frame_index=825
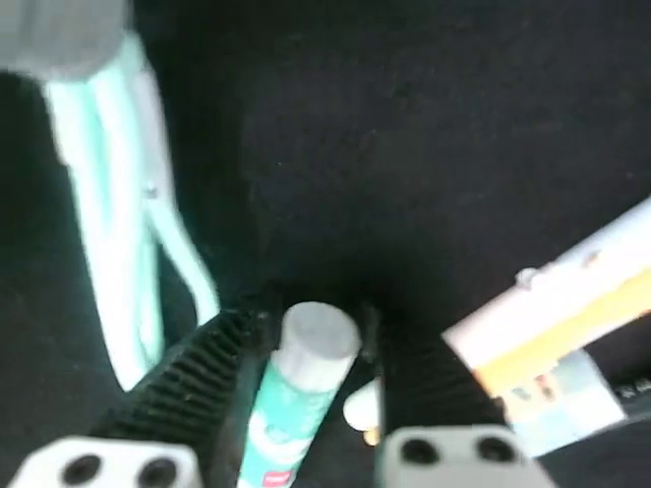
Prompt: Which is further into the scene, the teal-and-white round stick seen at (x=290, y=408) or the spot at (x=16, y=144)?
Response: The teal-and-white round stick seen at (x=290, y=408).

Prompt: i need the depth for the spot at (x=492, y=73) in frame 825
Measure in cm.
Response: Approximately 9.8 centimetres.

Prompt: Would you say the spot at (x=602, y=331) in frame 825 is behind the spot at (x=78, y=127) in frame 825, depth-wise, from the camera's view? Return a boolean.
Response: True

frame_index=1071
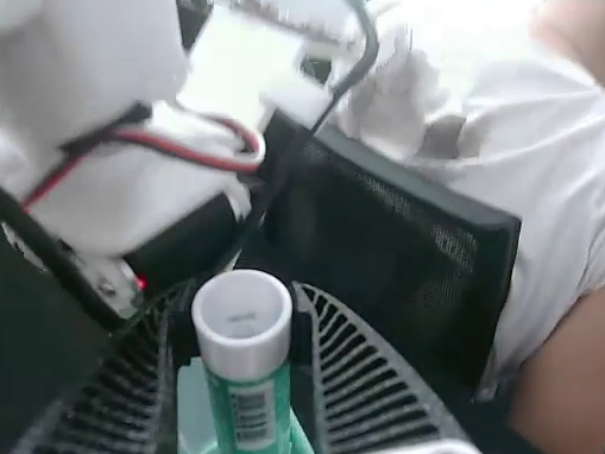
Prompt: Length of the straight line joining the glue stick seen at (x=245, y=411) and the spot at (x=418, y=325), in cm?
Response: Approximately 37.6 centimetres.

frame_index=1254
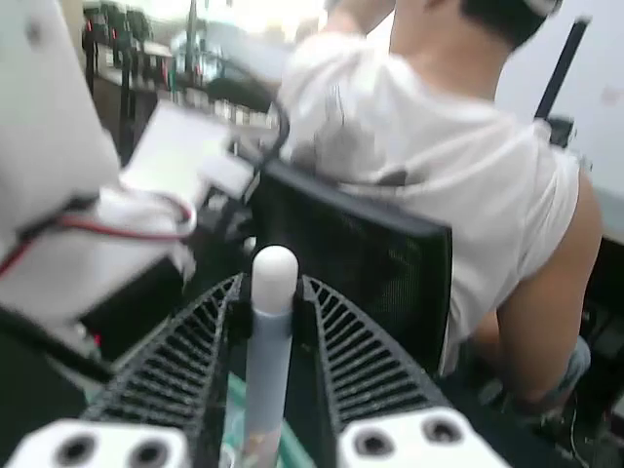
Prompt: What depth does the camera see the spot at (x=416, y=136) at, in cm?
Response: Approximately 47.9 centimetres.

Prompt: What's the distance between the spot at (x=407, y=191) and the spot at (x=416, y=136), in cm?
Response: Approximately 6.1 centimetres.

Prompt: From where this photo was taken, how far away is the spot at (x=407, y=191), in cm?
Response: Approximately 47.5 centimetres.

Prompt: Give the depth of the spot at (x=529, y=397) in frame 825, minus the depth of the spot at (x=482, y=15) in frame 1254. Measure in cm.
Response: -33.6 centimetres.

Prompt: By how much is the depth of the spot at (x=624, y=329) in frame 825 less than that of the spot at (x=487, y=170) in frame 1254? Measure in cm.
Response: 31.2 centimetres.

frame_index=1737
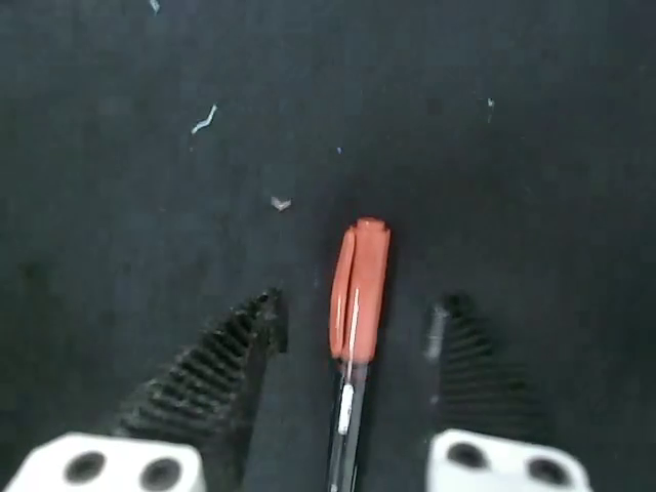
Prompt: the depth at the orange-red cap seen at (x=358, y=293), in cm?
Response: Approximately 13.8 centimetres.

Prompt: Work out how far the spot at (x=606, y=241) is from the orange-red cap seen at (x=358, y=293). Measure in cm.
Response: Approximately 7.4 centimetres.

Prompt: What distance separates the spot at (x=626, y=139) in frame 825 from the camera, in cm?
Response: Approximately 10.3 centimetres.

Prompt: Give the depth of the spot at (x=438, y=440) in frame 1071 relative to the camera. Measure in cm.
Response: Approximately 8.4 centimetres.

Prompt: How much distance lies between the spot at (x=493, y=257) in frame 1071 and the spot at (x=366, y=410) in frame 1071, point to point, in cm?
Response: Approximately 35.0 centimetres.

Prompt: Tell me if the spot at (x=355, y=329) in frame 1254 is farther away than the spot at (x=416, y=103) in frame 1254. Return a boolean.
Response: False

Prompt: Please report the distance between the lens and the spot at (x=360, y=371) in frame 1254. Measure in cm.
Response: Approximately 9.5 centimetres.

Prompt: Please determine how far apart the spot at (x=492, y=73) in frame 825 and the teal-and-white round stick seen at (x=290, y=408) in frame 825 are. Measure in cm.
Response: Approximately 10.2 centimetres.

